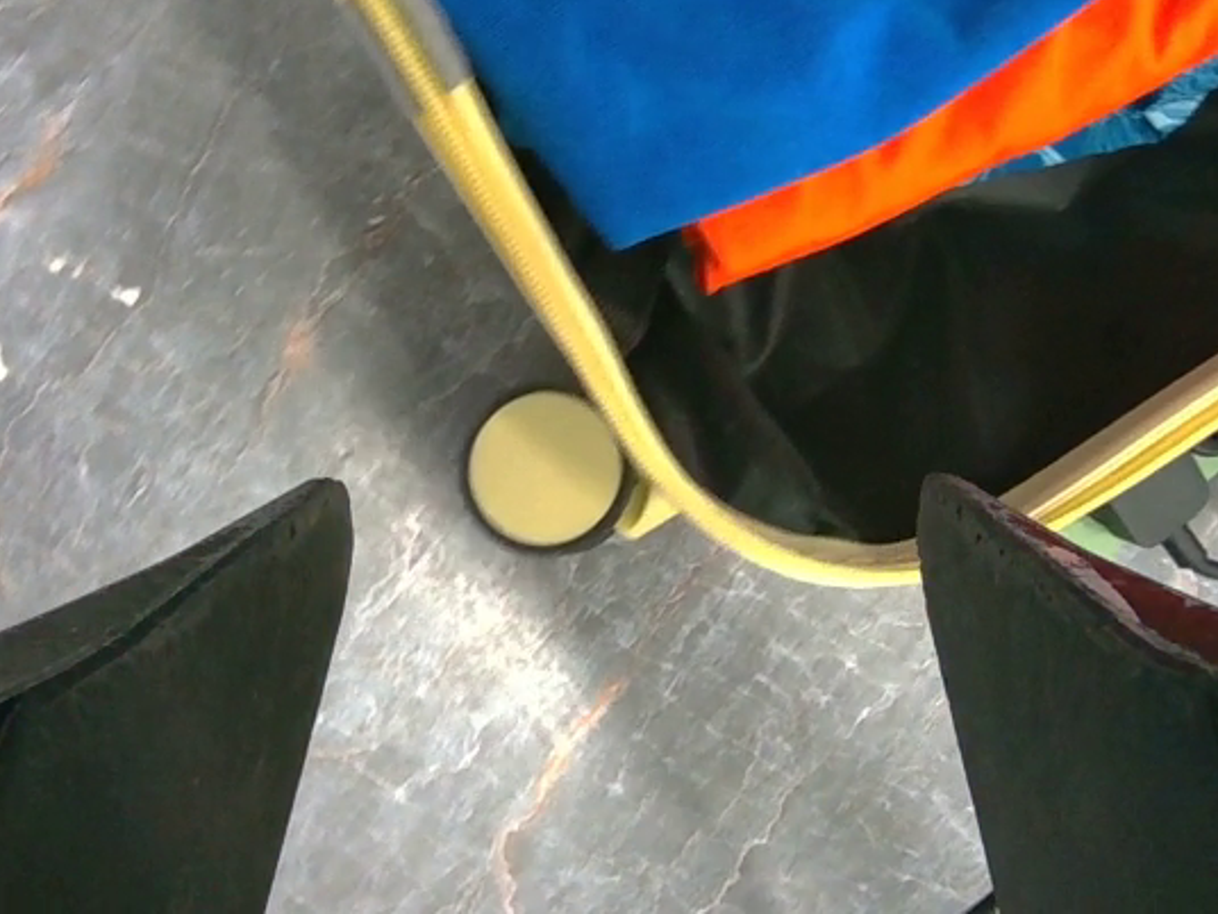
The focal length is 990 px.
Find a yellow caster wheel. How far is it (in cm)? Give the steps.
Position in the image: (544, 469)
Opposite edges: (502, 405), (583, 537)
Span in pixels = sqrt((583 - 502)^2 + (537 - 405)^2) = 155 px
True span: about 4.7 cm
Distance = focal length * true span / span in pixels = 990 * 4.7 / 155 = 30.0 cm
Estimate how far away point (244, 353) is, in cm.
33.3
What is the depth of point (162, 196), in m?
0.326
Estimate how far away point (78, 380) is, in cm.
32.5
